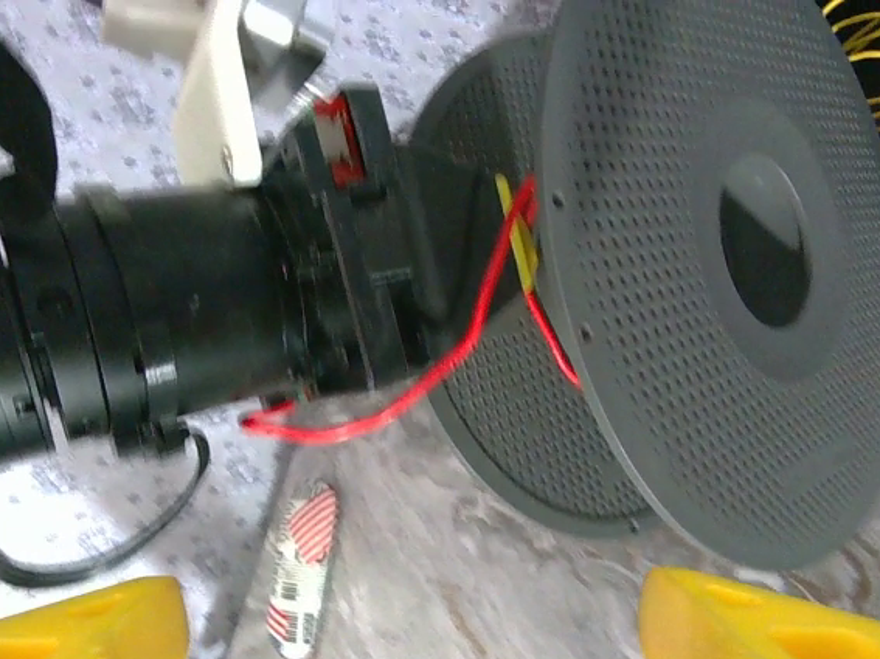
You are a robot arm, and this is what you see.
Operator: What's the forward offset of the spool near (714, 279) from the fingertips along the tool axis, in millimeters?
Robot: approximately 87 millimeters
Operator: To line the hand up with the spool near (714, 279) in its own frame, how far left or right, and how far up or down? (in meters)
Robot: right by 0.082 meters and up by 0.026 meters
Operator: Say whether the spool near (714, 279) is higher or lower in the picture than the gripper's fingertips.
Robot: higher
